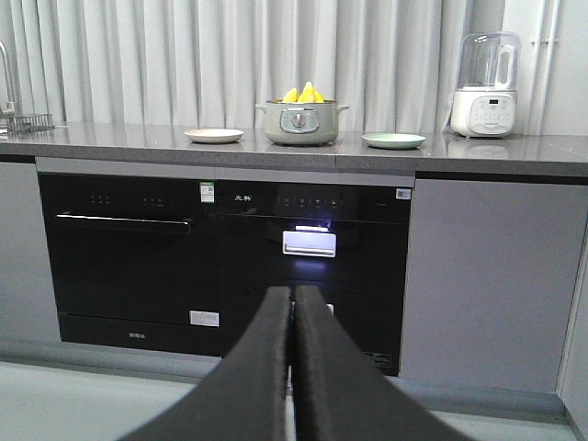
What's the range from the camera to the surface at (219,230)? 1.43 metres
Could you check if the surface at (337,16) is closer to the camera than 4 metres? yes
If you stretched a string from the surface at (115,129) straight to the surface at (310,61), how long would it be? 0.83 metres
